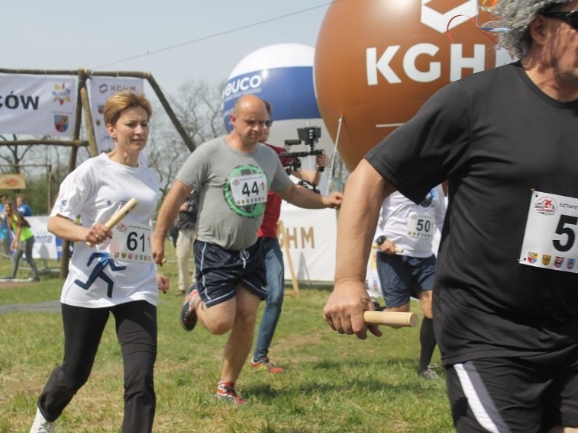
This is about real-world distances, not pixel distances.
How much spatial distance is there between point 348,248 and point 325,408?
2820 mm

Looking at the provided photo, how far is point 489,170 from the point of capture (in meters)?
2.25

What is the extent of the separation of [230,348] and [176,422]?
0.67 meters

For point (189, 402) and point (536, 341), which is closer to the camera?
point (536, 341)

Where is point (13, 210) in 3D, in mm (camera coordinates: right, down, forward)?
(-5990, -124, 15576)

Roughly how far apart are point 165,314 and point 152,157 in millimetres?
39008

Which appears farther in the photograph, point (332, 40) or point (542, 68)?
point (332, 40)

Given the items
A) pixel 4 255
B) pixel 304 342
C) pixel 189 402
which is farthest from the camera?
pixel 4 255

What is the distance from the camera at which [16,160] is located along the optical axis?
46.0 metres

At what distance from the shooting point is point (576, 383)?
2.24m

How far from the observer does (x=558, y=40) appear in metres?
2.30

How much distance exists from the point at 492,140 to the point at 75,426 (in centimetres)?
347

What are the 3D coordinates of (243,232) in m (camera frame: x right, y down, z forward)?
(-0.31, 0.11, 4.98)

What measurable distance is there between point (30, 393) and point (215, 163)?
7.44 ft

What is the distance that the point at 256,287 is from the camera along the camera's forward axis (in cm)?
512

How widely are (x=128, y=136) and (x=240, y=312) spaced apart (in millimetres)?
1576

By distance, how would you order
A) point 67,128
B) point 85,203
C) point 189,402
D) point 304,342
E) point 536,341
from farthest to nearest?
1. point 67,128
2. point 304,342
3. point 189,402
4. point 85,203
5. point 536,341

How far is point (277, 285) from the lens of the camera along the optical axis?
6.34 m

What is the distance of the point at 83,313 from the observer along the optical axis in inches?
151

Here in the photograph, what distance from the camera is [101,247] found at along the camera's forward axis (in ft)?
13.1

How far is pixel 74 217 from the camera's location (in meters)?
3.90

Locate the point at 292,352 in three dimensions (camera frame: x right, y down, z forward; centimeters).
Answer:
(4, 139, 729)

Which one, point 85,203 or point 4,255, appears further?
point 4,255
